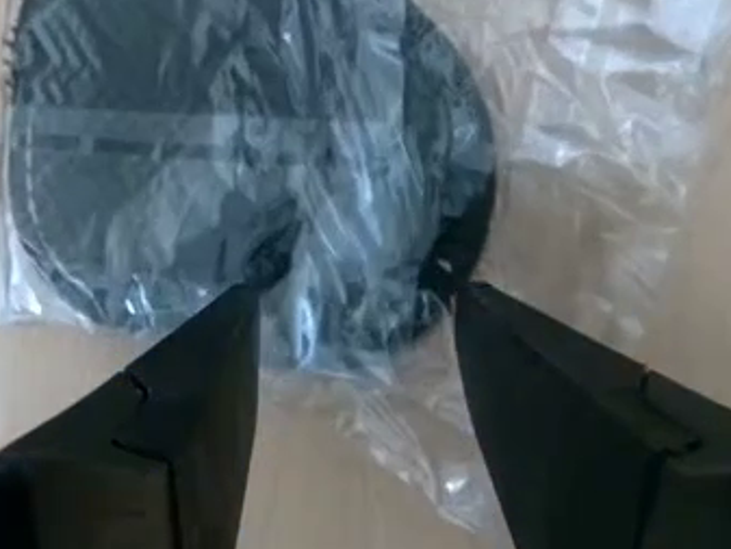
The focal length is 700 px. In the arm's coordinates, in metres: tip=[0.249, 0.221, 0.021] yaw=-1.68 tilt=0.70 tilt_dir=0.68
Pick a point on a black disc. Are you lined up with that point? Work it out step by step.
Black disc: pixel (248, 124)
Where the gripper would land if lowered vertically: (390, 307)
Error right in the image ≈ -0.024 m
Error up in the image ≈ 0.033 m
Image right, in the arm's axes = (cos(yaw), sin(yaw)) = (cos(-1.68), sin(-1.68)) = (-0.109, -0.994)
Image up, in the arm's axes = (-sin(yaw), cos(yaw)) = (0.994, -0.109)
Move = error right · image right + error up · image up = -0.024 · (-0.109, -0.994) + 0.033 · (0.994, -0.109) = (0.035, 0.020) m
Target = tip + move = (0.249, 0.221) + (0.035, 0.020) = (0.284, 0.241) m
Length of the move = √(0.035² + 0.020²) = 0.040 m
Lined up (within 0.02 m)? 0.040 ≥ 0.02, so no
